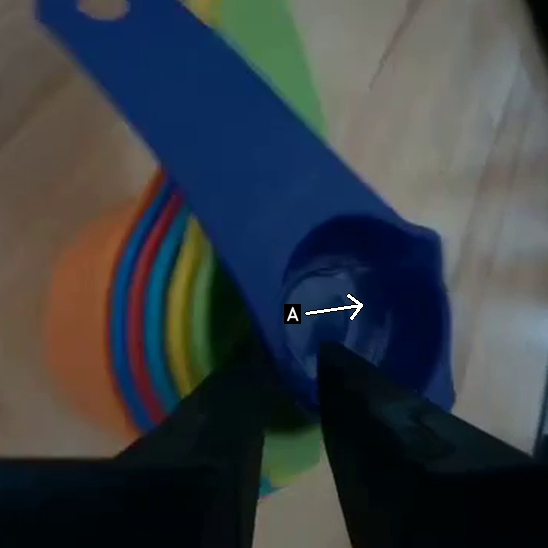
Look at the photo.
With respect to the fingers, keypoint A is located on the right.
